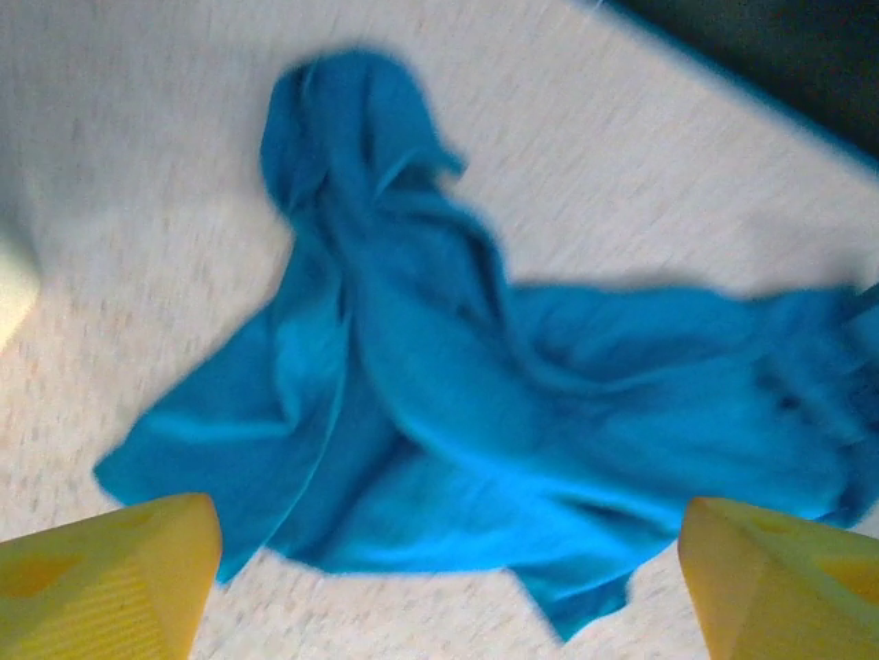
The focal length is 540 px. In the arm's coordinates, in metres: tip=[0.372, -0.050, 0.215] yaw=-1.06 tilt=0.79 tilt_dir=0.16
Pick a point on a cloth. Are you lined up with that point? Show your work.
Cloth: at (416, 413)
Where the gripper would land, going straight down: (324, 490)
Offset right in the image ≈ 0.037 m
Offset up in the image ≈ 0.037 m
Image right, in the arm's axes = (cos(yaw), sin(yaw)) = (cos(-1.06), sin(-1.06)) = (0.489, -0.872)
Image up, in the arm's axes = (-sin(yaw), cos(yaw)) = (0.872, 0.489)
Move = offset right × image right + offset up × image up = 0.037 × (0.489, -0.872) + 0.037 × (0.872, 0.489) = (0.050, -0.014) m
Target = tip + move = (0.372, -0.050) + (0.050, -0.014) = (0.422, -0.064) m
Distance to move = √(0.050² + (-0.014)²) = 0.052 m
Lined up (within 0.02 m)? 0.052 ≥ 0.02, so no
